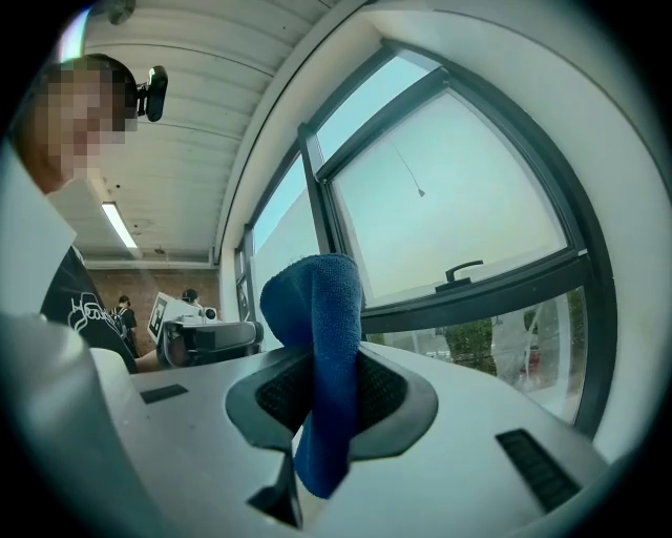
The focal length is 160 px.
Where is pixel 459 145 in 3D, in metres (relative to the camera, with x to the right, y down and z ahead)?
(0.443, -0.437, 0.402)

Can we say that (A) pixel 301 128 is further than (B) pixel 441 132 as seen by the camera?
Yes

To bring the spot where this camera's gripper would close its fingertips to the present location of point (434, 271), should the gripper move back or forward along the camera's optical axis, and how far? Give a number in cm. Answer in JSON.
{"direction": "forward", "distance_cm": 40.6}

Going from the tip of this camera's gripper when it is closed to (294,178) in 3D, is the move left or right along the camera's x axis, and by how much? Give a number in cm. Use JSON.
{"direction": "left", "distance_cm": 37.0}

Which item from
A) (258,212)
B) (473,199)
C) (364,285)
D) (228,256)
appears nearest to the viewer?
(473,199)

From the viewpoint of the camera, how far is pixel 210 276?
11.621 feet

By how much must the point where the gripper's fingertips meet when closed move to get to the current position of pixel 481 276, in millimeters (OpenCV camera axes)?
(455, -21, 283)

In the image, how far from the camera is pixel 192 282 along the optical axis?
3249 mm

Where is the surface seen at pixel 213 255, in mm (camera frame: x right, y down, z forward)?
(-3111, -273, 3432)

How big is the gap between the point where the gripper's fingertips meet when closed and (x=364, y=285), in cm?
65.1

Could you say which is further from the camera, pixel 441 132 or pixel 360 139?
pixel 360 139

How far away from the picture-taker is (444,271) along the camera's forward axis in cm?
48.5

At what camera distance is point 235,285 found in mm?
2910

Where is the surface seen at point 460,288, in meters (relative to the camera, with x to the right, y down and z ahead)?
(0.385, 0.068, 0.418)

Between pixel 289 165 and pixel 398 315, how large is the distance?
62.97 inches

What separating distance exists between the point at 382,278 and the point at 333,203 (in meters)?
0.480

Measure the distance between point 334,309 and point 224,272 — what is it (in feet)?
11.671

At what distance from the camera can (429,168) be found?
49.6cm

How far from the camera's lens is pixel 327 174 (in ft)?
2.735

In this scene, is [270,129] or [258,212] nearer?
[270,129]

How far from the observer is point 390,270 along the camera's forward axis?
2.124 feet

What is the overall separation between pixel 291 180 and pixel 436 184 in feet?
4.135

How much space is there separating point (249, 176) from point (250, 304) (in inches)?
66.16

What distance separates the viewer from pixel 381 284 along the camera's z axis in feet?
2.225

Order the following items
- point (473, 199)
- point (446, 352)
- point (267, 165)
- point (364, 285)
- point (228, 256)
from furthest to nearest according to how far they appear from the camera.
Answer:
point (228, 256) → point (267, 165) → point (364, 285) → point (446, 352) → point (473, 199)

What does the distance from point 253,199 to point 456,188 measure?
2161mm

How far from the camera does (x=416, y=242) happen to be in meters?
0.561
